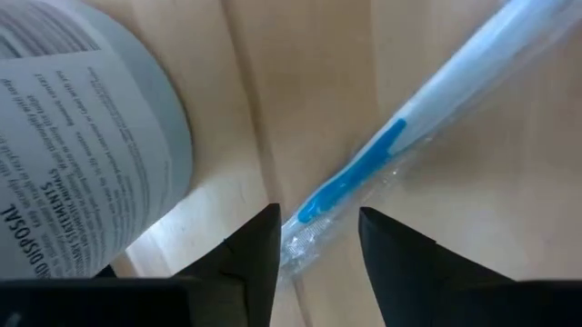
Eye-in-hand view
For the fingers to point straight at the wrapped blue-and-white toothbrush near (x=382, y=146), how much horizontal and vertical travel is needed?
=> Right: 0.017 meters; up: 0.030 meters.
